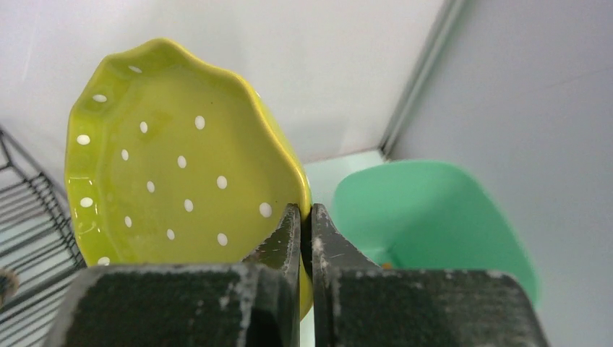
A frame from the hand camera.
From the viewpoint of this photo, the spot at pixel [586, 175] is 390 mm away.
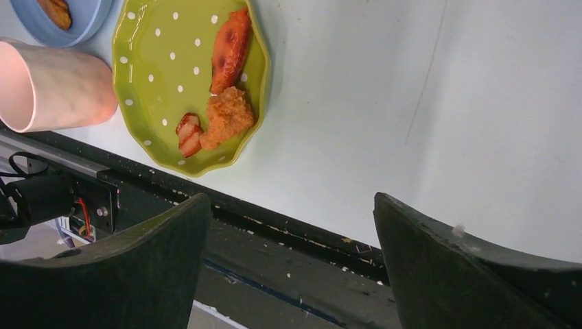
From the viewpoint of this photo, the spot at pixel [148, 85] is 319 mm away.
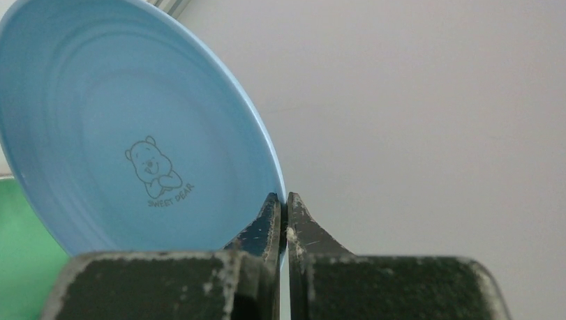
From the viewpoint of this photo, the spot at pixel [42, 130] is 195 mm away.
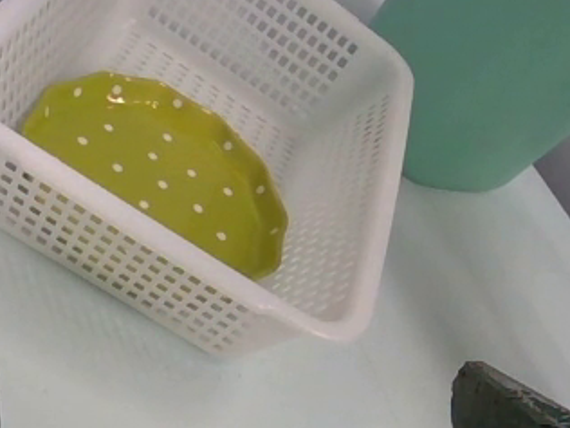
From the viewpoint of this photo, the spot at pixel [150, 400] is 450 mm away.
